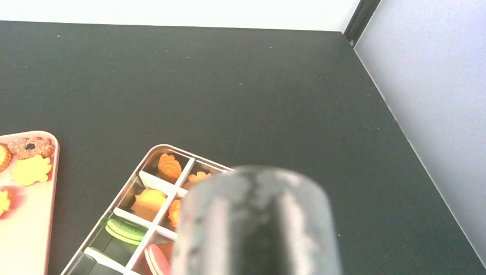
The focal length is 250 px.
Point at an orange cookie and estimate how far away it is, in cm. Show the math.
Position in the image: (169, 167)
Opposite edges: (159, 162), (180, 173)
Size in pixels = √((180 − 159)² + (173 − 162)²) = 24 px
Real size ≈ 2.8 cm
Depth = focal length × real size / size in pixels = 250 × 2.8 / 24 = 29.2 cm
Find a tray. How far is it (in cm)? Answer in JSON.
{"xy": [26, 220], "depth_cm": 28.1}
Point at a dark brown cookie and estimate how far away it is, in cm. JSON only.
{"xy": [24, 147], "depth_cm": 32.2}
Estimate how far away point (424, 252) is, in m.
0.317
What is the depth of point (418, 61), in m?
0.462
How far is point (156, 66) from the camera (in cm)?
45.6
